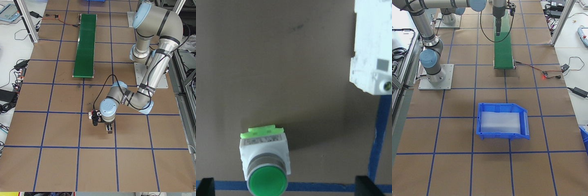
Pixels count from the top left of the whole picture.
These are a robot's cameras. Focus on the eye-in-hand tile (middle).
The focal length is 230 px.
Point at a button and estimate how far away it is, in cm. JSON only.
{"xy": [264, 163], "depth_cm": 15.1}
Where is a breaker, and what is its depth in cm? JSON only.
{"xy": [388, 36], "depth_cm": 14.6}
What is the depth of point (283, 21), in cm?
18.6
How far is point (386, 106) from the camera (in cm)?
20.8
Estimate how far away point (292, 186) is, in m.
0.22
